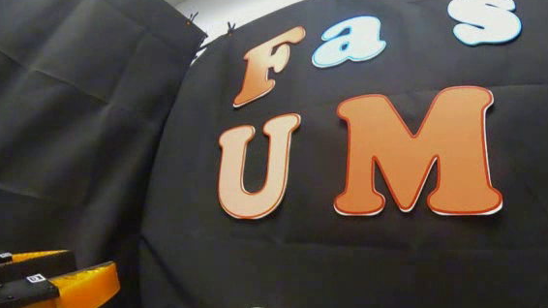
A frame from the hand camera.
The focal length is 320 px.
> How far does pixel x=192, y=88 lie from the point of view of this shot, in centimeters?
140.0 cm.
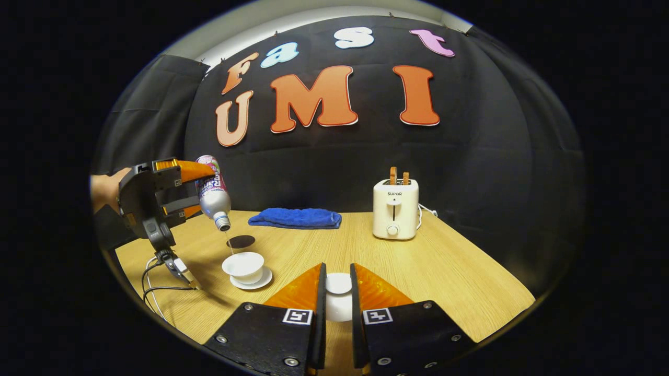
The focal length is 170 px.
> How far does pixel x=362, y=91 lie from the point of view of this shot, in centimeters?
50.2 cm.
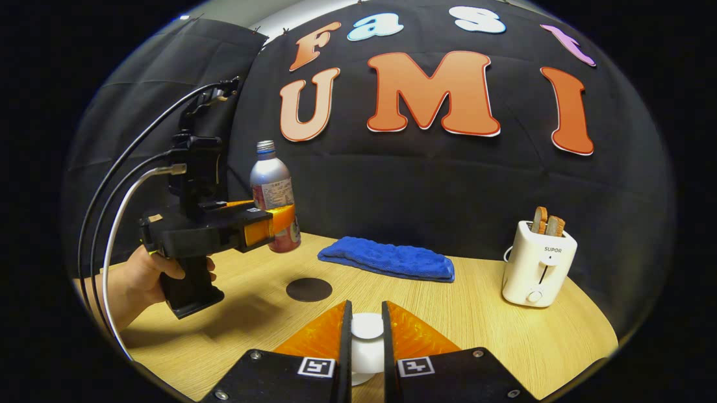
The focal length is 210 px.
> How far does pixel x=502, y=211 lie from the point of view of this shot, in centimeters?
46.0 cm.
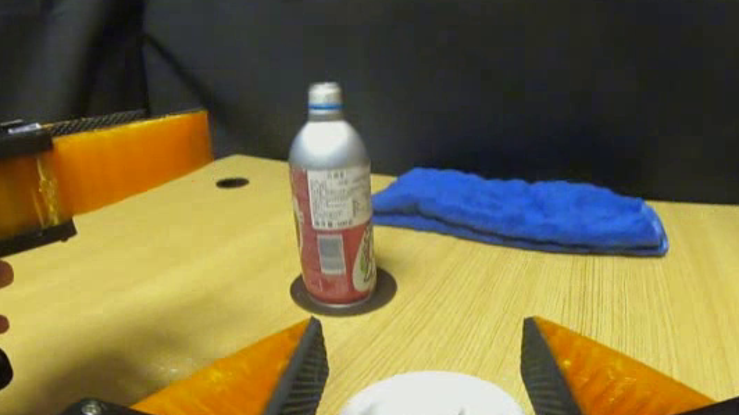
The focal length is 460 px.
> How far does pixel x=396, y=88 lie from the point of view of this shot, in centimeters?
64.2 cm.
